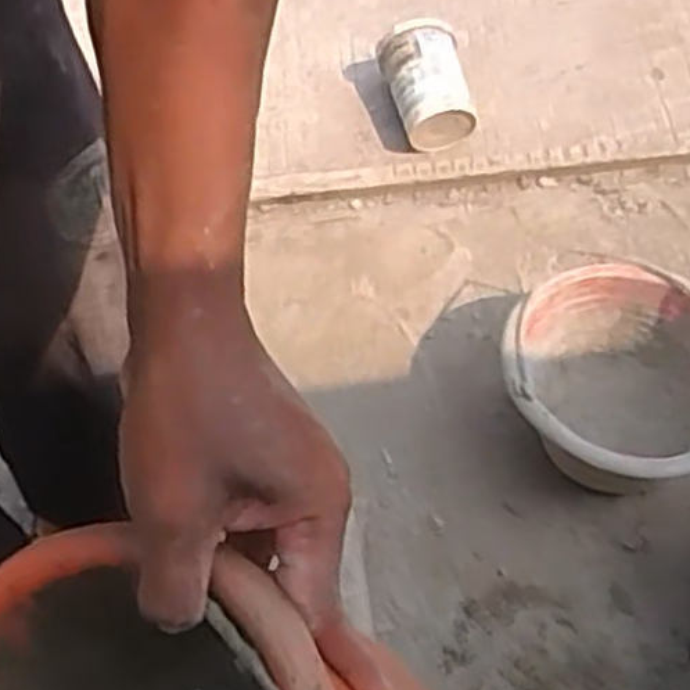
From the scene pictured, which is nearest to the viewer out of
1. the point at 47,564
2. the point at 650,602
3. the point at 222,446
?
the point at 222,446

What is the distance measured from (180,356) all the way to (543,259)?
100.6 centimetres

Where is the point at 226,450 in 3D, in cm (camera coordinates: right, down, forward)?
(-3.9, 3.5, 32.8)

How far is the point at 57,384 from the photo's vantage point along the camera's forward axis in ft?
2.409

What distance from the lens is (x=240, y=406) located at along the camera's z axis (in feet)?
1.094

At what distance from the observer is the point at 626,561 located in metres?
1.102

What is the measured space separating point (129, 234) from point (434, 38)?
1.056 meters

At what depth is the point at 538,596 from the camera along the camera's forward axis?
1.063 meters

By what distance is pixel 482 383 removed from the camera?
1205 millimetres

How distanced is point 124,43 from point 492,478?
0.860m

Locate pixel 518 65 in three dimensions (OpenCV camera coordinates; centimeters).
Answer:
(25.5, -41.1, 142.8)

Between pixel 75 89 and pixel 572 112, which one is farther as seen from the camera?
pixel 572 112

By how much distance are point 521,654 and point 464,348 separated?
370mm

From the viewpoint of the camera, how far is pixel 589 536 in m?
1.108

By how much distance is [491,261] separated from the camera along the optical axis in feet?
4.219

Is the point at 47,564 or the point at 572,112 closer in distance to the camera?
the point at 47,564

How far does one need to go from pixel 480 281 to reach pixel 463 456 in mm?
247

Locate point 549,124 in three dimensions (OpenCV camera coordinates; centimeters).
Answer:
(28.7, -31.1, 137.0)

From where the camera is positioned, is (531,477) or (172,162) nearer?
(172,162)

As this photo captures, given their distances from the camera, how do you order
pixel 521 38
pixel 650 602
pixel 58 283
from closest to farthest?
pixel 58 283 → pixel 650 602 → pixel 521 38

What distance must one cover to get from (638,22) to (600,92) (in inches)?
6.92

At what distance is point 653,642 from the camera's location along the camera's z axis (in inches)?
41.97

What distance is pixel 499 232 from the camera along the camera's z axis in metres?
1.311
